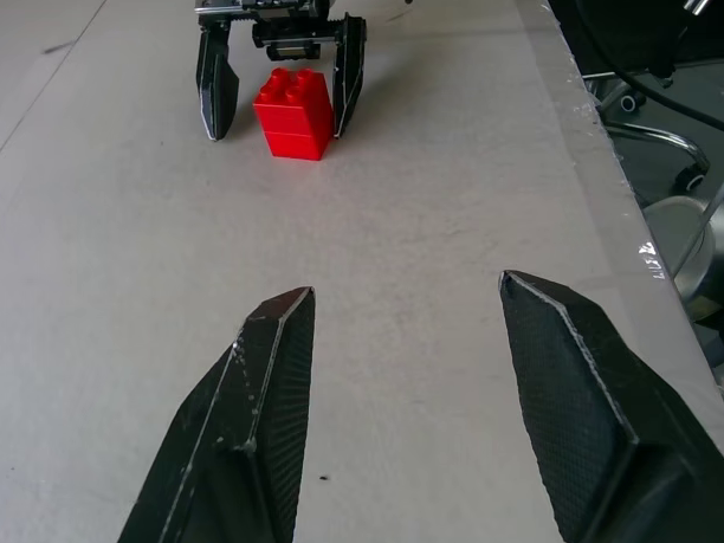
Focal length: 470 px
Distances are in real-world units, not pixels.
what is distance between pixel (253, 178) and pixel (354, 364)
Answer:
Approximately 13.2 cm.
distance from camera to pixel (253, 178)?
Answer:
Approximately 26.6 cm.
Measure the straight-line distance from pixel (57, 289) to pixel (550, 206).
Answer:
Approximately 25.3 cm.
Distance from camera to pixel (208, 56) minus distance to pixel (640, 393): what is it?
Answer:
Approximately 21.5 cm.
